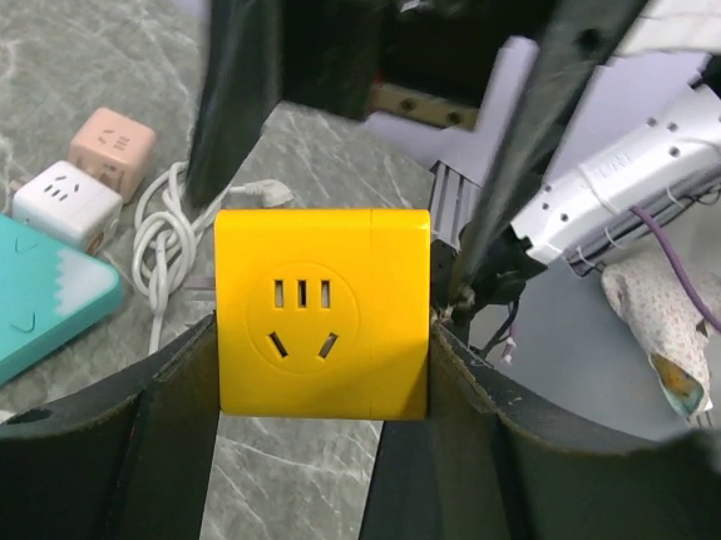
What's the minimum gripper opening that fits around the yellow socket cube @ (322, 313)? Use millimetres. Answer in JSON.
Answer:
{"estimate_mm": 57}
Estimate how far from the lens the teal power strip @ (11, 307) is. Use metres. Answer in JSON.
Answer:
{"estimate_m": 0.332}
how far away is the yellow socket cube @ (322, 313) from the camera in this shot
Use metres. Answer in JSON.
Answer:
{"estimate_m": 0.131}
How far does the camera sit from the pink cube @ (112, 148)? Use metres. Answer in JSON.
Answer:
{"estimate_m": 0.421}
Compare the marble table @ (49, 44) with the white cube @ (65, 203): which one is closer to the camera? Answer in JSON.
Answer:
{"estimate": "white cube"}
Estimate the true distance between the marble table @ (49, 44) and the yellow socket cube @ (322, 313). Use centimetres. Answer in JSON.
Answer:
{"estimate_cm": 57.2}
